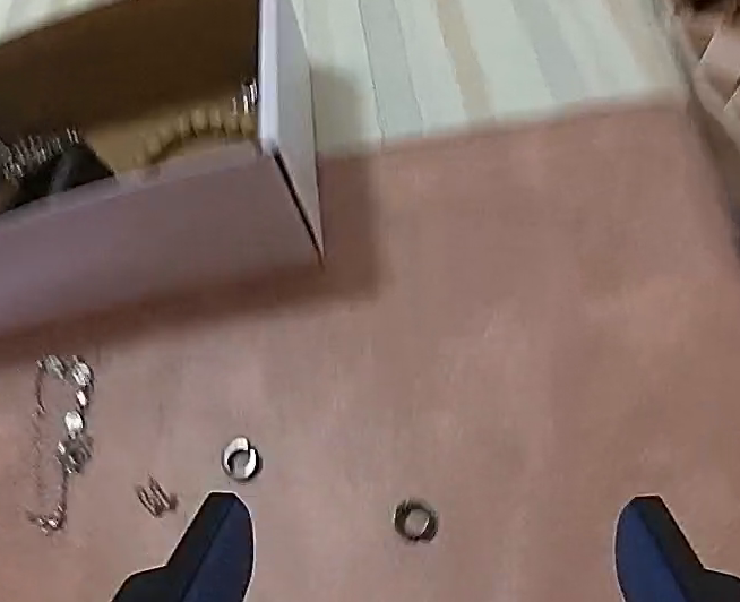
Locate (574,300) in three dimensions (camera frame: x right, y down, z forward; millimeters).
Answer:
(74, 0, 247)

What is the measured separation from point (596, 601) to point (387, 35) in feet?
0.888

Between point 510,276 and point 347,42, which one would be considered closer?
point 510,276

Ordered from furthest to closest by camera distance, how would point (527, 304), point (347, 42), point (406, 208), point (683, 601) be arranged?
point (347, 42) > point (406, 208) > point (527, 304) > point (683, 601)

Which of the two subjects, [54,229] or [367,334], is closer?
[54,229]

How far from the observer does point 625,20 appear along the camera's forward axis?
31.4cm

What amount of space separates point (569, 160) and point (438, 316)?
89 millimetres

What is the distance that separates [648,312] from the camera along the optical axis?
0.787ft

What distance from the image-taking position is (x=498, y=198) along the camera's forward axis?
27.4 cm

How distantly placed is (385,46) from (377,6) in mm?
35

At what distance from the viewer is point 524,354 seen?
241 mm

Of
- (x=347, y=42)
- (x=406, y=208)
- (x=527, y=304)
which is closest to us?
(x=527, y=304)

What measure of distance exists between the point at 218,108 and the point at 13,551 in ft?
0.718

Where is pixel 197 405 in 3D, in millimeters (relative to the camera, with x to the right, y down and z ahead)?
(-65, 38, 254)

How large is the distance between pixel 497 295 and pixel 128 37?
205mm

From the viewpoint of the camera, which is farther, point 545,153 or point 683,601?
point 545,153

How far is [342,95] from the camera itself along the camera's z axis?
1.035 feet

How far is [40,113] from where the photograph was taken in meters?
0.324

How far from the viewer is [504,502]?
218mm

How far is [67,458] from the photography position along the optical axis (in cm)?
25.3

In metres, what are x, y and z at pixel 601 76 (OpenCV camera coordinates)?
(0.104, -0.104, 0.297)

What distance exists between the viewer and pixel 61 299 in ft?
0.881

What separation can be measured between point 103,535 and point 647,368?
20.7 centimetres
